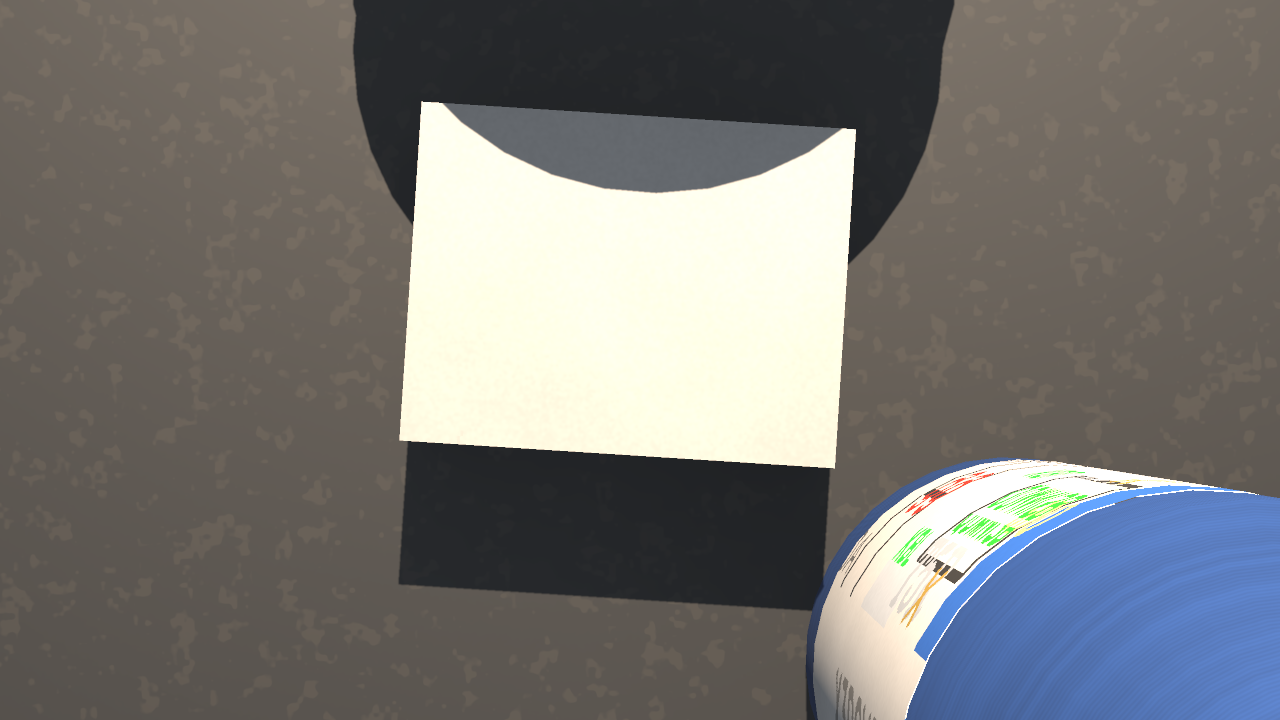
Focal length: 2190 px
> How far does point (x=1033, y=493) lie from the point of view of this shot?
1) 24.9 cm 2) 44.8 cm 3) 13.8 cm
1) 24.9 cm
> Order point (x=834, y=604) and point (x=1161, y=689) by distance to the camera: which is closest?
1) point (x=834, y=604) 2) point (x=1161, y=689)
2) point (x=1161, y=689)
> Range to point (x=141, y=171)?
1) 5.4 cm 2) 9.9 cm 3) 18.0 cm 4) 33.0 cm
4) 33.0 cm
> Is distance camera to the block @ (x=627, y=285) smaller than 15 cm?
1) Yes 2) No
2) No
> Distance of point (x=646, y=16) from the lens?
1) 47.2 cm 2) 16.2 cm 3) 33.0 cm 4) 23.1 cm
3) 33.0 cm
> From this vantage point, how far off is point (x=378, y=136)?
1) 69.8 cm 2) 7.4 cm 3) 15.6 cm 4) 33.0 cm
4) 33.0 cm
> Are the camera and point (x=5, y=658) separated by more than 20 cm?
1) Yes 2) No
1) Yes
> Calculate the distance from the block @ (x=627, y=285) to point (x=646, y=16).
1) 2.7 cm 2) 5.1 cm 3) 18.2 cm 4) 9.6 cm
2) 5.1 cm
